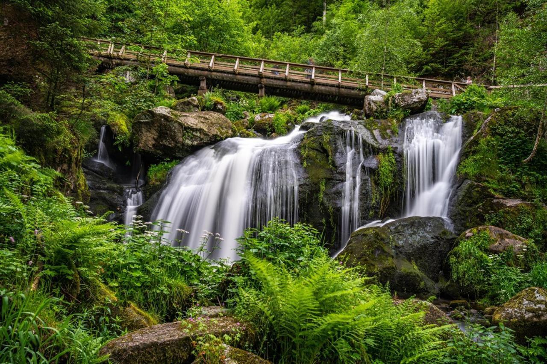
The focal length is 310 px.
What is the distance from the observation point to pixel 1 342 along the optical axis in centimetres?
183

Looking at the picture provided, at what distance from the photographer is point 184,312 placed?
3.66m

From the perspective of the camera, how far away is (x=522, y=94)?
31.5ft

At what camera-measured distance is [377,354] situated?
276cm

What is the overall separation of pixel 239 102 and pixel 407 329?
17155mm

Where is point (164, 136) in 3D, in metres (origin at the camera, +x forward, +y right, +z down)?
(11.94, -4.18, -1.74)

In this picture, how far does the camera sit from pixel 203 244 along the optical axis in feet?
14.8

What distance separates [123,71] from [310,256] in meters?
13.5

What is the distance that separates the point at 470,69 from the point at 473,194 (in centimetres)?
1960

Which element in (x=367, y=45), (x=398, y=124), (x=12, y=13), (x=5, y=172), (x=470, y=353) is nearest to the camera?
(x=470, y=353)

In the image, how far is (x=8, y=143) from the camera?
4.55m

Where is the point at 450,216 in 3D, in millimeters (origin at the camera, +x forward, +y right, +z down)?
(9000, 5137, 1016)

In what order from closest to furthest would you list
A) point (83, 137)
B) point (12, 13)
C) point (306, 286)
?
point (306, 286) < point (12, 13) < point (83, 137)

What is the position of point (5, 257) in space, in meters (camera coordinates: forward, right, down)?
(2.44, -2.10, 0.59)

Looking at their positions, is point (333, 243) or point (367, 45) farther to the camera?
point (367, 45)

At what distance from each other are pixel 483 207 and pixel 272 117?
32.8 feet

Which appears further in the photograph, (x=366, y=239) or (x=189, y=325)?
(x=366, y=239)

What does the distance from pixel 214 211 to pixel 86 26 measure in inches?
232

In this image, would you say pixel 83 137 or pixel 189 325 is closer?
pixel 189 325

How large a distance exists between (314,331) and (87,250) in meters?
2.24

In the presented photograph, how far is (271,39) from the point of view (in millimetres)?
40781

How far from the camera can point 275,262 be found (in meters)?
4.00

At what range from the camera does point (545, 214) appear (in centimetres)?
791
